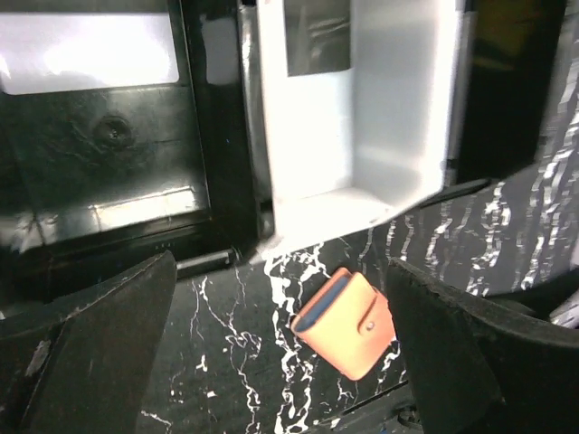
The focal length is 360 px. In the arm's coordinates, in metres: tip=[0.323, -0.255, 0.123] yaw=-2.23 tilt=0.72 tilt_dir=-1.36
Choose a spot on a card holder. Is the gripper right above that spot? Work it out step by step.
Card holder: pixel (345, 323)
Spot straight below the gripper: (201, 199)
Offset right in the picture ≈ 0.114 m
Offset up in the picture ≈ -0.124 m
Picture right, in the arm's axes = (cos(yaw), sin(yaw)) = (cos(-2.23), sin(-2.23)) = (-0.612, -0.790)
Picture up, in the arm's axes = (-sin(yaw), cos(yaw)) = (0.790, -0.612)
Move = offset right · picture right + offset up · picture up = 0.114 · (-0.612, -0.790) + (-0.124) · (0.790, -0.612) = (-0.168, -0.014) m
Target = tip + move = (0.323, -0.255) + (-0.168, -0.014) = (0.155, -0.269) m
Length of the move = √((-0.168)² + (-0.014)²) = 0.169 m
Lined up (within 0.02 m)? 0.169 ≥ 0.02, so no
